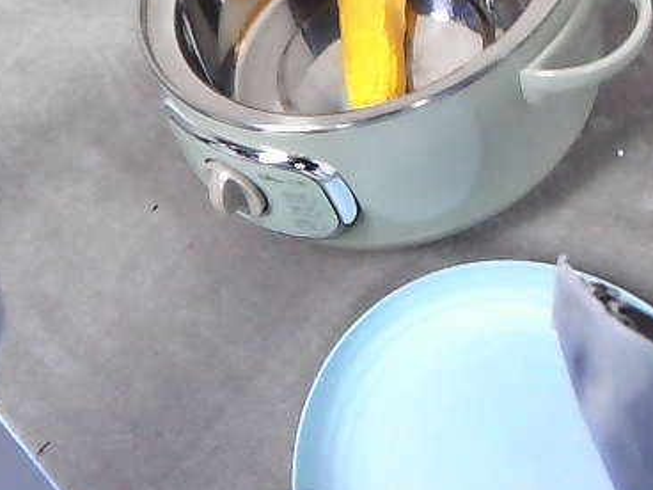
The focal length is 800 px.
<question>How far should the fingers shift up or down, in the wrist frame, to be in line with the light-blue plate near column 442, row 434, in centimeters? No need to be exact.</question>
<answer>down by 20</answer>
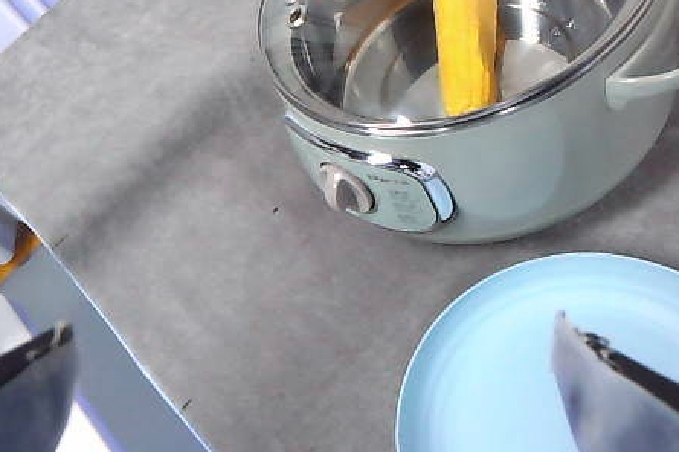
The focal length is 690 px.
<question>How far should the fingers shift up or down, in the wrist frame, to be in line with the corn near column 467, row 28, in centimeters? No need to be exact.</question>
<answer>up by 2</answer>
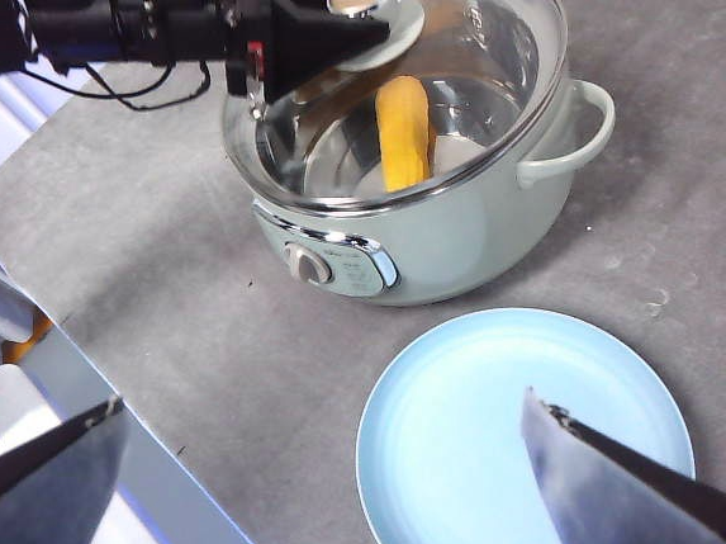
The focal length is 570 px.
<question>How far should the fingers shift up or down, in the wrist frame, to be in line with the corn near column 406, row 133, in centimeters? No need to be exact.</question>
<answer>up by 3</answer>
